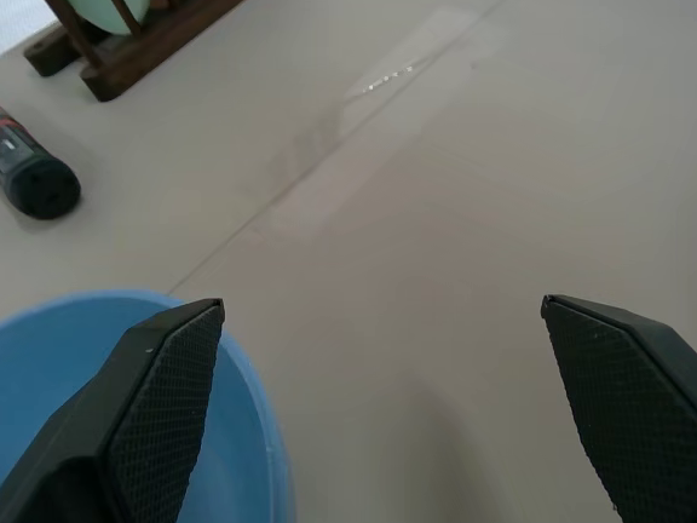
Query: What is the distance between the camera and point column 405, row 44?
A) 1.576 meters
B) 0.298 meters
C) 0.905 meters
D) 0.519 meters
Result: B)
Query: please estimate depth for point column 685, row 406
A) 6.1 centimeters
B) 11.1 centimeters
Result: A)
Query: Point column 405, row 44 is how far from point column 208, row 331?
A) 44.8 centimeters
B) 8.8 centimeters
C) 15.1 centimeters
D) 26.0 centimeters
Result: D)
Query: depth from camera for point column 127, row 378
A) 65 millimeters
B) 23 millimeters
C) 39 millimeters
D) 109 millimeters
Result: A)
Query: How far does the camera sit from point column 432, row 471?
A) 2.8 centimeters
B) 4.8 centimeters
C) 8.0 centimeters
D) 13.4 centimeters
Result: D)
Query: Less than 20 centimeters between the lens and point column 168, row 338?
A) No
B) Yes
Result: B)
